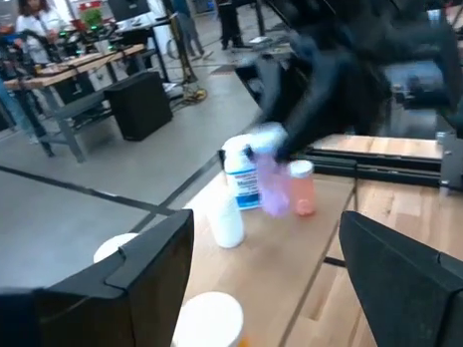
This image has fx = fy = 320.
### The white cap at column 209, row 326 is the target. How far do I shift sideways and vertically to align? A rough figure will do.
3 cm to the left, 10 cm down.

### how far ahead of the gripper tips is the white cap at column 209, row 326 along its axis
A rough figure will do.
6 cm.

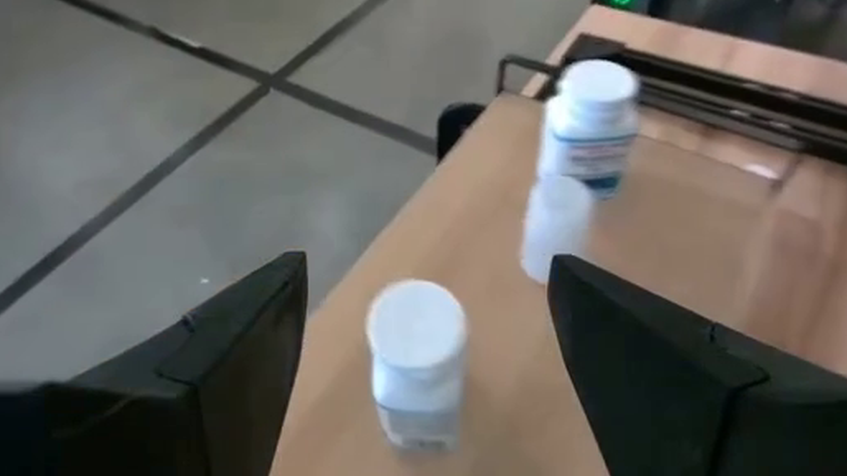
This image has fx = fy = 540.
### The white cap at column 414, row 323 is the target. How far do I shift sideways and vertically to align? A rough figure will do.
0 cm to the left, 7 cm down.

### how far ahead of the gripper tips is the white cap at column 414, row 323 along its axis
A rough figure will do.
8 cm.

